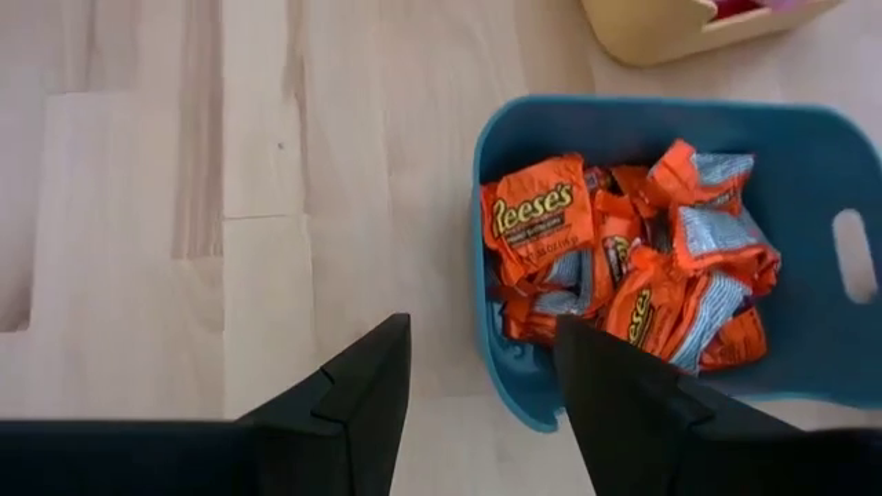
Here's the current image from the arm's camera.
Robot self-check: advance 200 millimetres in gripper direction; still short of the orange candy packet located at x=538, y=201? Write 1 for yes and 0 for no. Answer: 0
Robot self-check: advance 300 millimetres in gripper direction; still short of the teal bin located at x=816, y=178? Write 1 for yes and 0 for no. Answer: 0
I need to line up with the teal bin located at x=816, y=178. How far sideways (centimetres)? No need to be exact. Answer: right 19
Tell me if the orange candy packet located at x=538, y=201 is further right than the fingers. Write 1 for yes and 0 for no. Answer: 1
